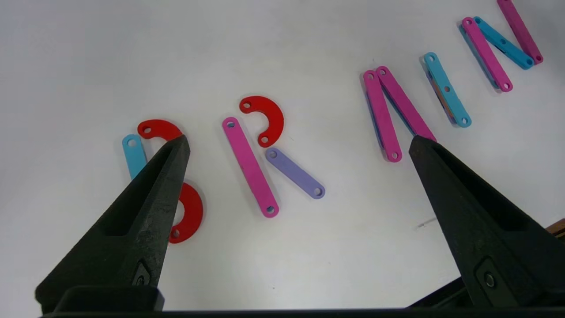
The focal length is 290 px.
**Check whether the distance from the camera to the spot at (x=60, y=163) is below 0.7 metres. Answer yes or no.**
yes

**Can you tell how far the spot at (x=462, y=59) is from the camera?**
0.427 metres

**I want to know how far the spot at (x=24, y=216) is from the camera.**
0.307 metres

